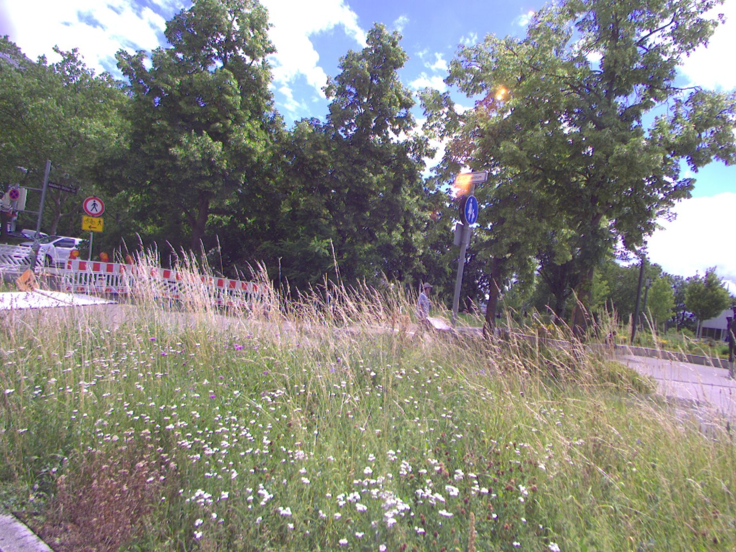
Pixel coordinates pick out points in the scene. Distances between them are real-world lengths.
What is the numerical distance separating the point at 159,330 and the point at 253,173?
13.6m

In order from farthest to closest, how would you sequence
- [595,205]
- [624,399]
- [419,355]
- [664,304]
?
[664,304], [595,205], [419,355], [624,399]

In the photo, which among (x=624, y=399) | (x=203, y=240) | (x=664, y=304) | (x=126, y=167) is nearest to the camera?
(x=624, y=399)

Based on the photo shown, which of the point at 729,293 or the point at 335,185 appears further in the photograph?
the point at 729,293

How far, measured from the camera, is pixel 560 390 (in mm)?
6324

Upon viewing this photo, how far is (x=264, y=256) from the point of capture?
1739 centimetres

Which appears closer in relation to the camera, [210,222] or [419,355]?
[419,355]

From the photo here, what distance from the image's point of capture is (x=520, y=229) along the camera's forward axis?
10116mm

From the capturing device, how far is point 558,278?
2766 centimetres

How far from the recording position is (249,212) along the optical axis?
64.7ft

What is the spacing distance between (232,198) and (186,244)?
172 inches

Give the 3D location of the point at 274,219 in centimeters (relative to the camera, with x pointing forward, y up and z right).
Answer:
(1773, 208, -354)

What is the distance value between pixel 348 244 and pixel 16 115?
25757 millimetres

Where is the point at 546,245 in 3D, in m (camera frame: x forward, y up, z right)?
(12.82, 0.85, 5.14)

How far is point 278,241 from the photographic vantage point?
60.6ft

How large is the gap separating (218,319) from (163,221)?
755 inches

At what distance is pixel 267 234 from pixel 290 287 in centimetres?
228

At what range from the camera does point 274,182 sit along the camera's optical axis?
21.1 metres

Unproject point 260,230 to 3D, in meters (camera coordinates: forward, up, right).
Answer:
(22.03, 2.08, -5.09)

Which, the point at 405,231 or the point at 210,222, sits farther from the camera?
the point at 210,222

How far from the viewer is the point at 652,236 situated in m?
12.3

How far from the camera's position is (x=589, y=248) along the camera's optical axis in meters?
11.3

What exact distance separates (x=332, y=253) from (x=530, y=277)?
7791mm
